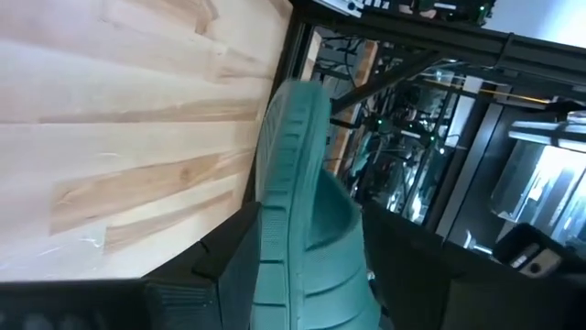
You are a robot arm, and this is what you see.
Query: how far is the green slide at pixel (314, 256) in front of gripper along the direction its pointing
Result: 1 cm
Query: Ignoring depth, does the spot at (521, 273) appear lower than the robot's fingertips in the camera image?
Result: Yes
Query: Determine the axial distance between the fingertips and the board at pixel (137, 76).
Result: 16 cm
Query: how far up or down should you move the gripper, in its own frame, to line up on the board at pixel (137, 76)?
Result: Up by 4 cm
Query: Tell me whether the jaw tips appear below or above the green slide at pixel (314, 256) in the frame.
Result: Above
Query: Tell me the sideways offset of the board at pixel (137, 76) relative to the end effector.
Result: Left by 14 cm
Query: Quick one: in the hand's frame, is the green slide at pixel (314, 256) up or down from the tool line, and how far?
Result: Down by 3 cm
